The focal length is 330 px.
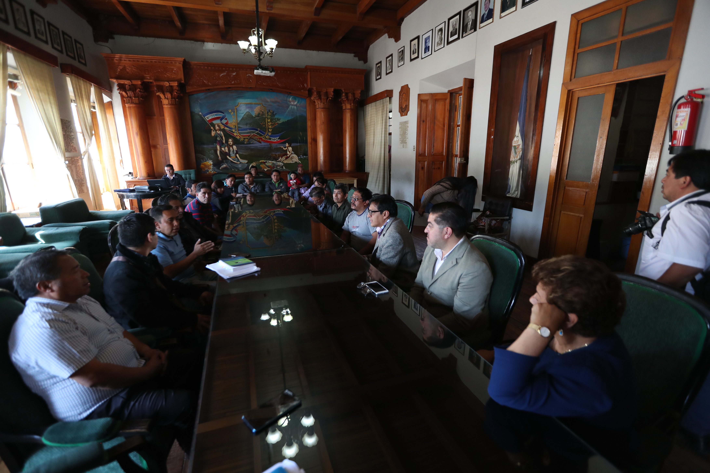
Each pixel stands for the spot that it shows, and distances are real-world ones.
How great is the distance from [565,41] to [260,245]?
12.5ft

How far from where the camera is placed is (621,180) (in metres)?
4.33

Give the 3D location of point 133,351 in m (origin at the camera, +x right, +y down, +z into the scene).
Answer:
(-0.99, 0.52, 1.47)

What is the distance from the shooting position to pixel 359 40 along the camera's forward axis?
29.3 feet

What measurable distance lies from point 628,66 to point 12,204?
8.58 m

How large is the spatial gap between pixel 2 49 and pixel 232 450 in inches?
230

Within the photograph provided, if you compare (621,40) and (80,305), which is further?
(621,40)

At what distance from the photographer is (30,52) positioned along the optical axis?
4.46m

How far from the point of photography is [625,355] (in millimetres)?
849

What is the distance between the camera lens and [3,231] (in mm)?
3369

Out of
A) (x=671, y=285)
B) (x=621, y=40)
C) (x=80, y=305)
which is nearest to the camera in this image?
(x=671, y=285)

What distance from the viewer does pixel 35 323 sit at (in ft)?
3.51

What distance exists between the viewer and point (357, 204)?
3.20 metres

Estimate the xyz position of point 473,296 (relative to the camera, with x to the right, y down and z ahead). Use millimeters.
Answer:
(578, 294, 1604)

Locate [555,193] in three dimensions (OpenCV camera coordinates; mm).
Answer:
(2304, -499, 3779)

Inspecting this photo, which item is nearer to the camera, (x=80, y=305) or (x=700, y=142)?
(x=80, y=305)

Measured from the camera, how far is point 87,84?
641 centimetres

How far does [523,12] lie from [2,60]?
6347 millimetres

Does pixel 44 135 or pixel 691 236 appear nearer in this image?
pixel 691 236

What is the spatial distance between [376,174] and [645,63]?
20.7 feet

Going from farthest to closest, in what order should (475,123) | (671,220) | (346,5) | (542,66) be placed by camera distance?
(346,5) > (475,123) > (542,66) > (671,220)

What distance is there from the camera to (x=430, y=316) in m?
1.36

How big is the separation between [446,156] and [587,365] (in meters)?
6.28
